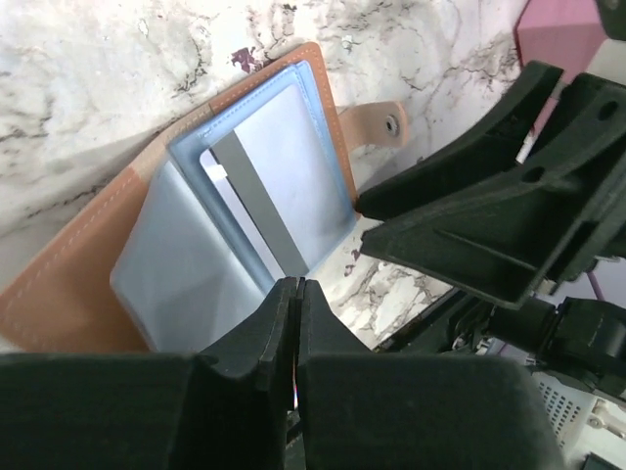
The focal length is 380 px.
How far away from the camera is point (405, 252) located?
18.8 centimetres

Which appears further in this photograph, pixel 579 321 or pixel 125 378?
pixel 579 321

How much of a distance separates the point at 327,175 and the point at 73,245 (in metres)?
0.113

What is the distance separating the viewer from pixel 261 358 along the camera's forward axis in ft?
0.239

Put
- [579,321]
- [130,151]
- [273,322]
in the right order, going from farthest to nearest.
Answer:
[579,321]
[130,151]
[273,322]

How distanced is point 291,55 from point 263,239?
80 millimetres

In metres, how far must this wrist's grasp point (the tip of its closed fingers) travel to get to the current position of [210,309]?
0.036

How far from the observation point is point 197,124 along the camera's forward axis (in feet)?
0.465

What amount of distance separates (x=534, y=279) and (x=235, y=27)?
16.7 cm

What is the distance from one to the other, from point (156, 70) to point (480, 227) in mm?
149

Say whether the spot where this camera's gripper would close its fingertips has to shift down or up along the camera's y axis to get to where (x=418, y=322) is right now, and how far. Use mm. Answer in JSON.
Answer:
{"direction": "down", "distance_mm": 57}

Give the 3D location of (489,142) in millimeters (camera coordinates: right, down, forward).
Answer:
(91, -51, 200)

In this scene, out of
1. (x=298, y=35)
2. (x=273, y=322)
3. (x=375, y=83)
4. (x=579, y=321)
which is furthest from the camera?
(x=579, y=321)

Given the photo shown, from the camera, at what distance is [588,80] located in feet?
0.561

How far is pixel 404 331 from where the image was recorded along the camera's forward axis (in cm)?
34.0

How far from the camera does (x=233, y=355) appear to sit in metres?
0.075

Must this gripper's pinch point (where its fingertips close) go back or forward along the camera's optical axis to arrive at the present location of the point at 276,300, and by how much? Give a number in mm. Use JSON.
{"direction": "back", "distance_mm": 34}

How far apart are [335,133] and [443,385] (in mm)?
170

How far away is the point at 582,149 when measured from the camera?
0.474 ft

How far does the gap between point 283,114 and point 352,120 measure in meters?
0.050

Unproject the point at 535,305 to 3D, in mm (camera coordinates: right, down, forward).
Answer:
(243, 72, 422)

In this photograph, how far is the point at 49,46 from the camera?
110 millimetres

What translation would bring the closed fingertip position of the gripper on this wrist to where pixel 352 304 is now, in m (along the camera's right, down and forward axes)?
(0.031, 0.025, 0.113)

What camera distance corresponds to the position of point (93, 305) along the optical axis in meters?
0.117

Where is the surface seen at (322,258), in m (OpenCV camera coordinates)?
(0.003, 0.010, 0.205)

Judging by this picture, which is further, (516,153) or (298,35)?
(516,153)

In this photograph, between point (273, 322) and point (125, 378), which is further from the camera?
point (273, 322)
